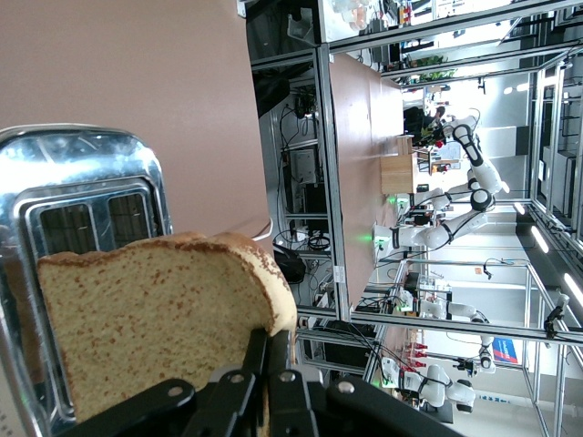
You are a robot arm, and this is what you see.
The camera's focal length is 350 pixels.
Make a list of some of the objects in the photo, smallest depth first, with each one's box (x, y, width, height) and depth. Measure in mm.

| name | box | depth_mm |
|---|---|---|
| silver toaster | [0, 125, 171, 312] | 254 |
| wooden box | [381, 153, 38, 42] | 2300 |
| wooden box | [396, 135, 17, 20] | 2504 |

